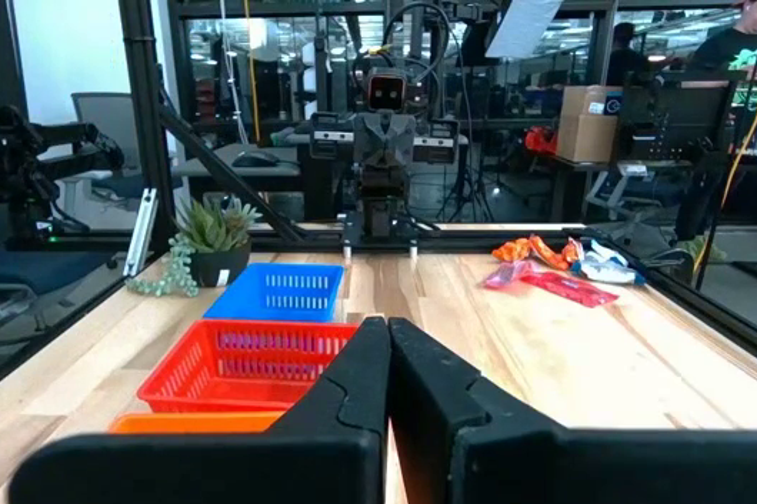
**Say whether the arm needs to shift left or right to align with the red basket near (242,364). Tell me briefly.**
Left, as far as I can tell.

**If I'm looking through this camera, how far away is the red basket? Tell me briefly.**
The camera is 42.0 centimeters from the red basket.

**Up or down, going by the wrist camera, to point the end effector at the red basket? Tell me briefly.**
Go down.

